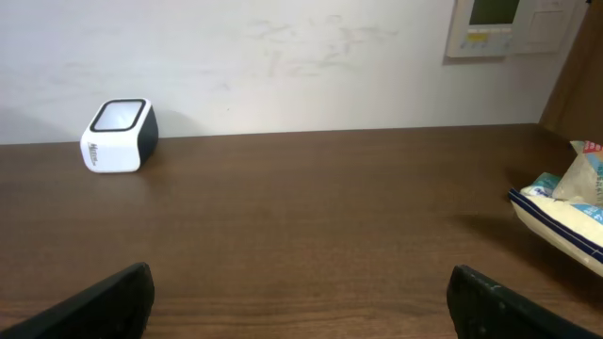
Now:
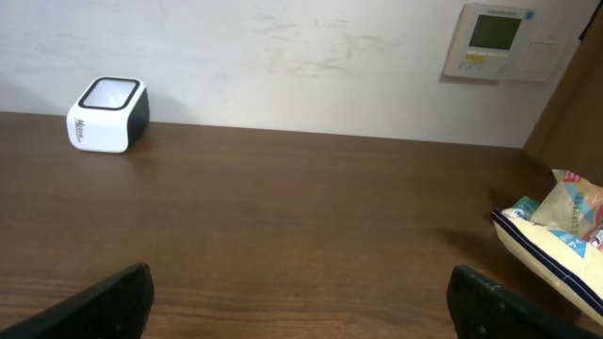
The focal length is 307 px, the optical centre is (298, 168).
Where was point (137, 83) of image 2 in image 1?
[143, 102]
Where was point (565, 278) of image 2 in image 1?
[594, 253]
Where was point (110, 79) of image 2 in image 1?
[118, 101]
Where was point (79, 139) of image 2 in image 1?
[94, 163]
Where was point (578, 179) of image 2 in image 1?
[599, 148]
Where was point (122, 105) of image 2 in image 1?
[130, 125]
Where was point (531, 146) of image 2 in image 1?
[548, 120]
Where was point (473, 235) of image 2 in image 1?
[492, 218]
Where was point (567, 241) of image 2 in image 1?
[592, 214]
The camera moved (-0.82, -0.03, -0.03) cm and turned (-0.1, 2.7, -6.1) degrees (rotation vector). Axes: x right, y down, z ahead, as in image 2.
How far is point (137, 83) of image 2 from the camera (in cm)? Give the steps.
In image 1: (143, 102)
Lens distortion: small
With the camera's turn undone = (143, 102) rotated by (0.1, -2.7, 6.1) degrees = (133, 82)
Shift in x = 133 - 137 = -4 px, too small to triangulate
Depth ≈ 52.3 cm
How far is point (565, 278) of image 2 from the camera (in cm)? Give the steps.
In image 1: (594, 253)
Lens distortion: small
With the camera's turn undone = (594, 253) rotated by (0.1, -2.7, 6.1) degrees = (557, 278)
Shift in x = 557 - 565 = -8 px, too small to triangulate
Depth ≈ 27.0 cm
